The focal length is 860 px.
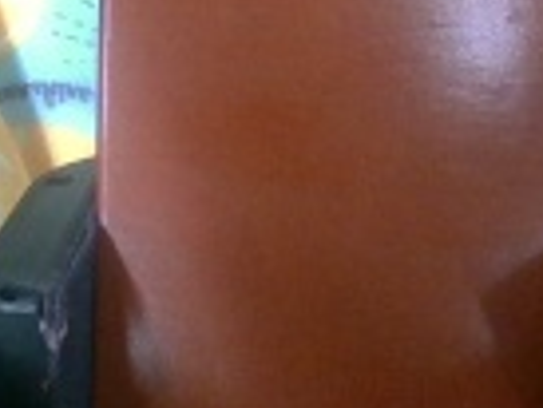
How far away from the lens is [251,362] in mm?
80

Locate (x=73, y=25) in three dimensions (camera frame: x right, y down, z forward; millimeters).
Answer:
(-42, -38, 180)

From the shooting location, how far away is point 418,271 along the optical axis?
82 millimetres

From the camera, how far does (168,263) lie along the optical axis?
82 mm

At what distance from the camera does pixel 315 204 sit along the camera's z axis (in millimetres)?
83

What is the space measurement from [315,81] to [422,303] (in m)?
0.024

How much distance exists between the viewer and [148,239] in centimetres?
8.2

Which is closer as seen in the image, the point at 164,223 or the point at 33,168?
the point at 164,223

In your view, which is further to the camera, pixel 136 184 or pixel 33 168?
pixel 33 168

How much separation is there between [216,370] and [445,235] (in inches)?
0.99

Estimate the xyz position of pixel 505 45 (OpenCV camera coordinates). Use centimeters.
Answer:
(2.3, -1.6, 8.6)

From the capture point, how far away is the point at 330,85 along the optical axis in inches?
3.33

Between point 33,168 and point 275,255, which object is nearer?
point 275,255

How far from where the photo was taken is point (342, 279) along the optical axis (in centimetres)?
8.2

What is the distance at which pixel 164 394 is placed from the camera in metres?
0.080

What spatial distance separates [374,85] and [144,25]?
0.92 inches

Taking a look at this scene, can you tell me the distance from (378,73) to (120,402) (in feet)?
0.131

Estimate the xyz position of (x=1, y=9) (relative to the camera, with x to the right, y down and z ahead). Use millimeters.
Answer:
(-57, -41, 177)

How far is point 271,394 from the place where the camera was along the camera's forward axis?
7.9 cm

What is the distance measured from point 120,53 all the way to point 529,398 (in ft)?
0.165
